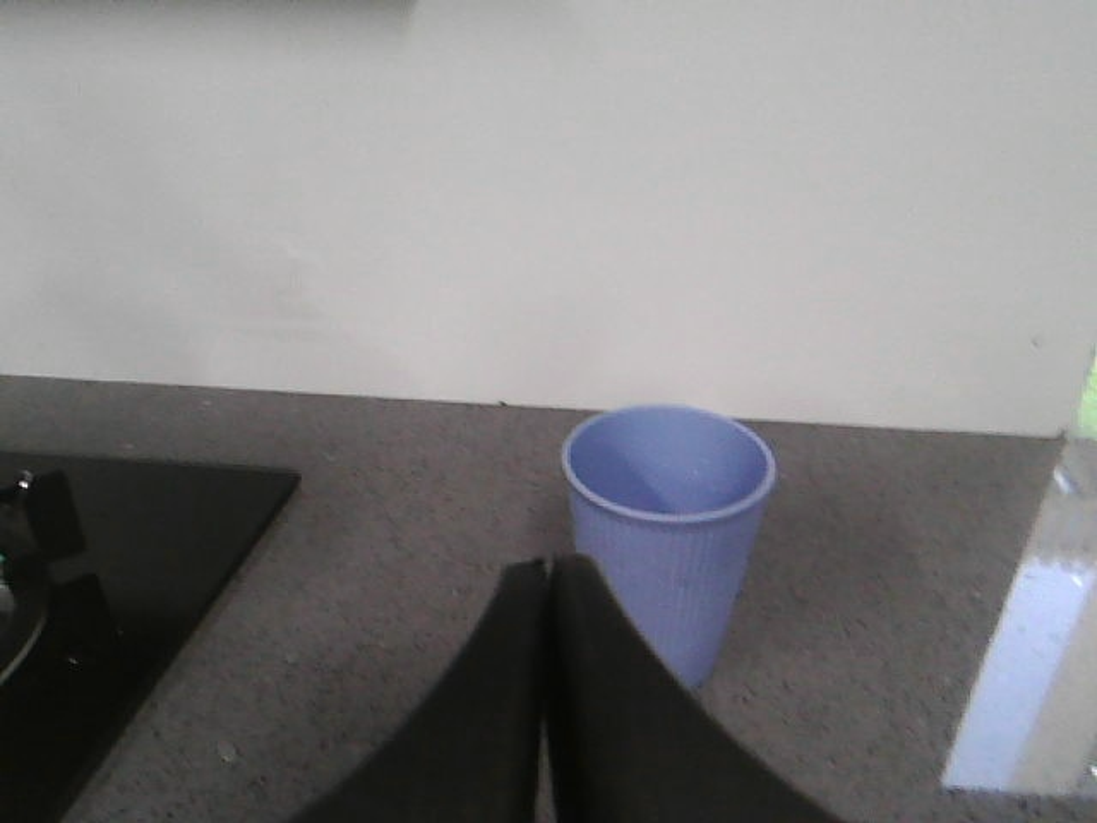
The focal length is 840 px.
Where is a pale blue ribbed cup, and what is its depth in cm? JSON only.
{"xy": [672, 480], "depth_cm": 37.0}
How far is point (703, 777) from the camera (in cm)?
6.5
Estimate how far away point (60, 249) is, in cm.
56.6
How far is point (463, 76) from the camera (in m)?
0.488
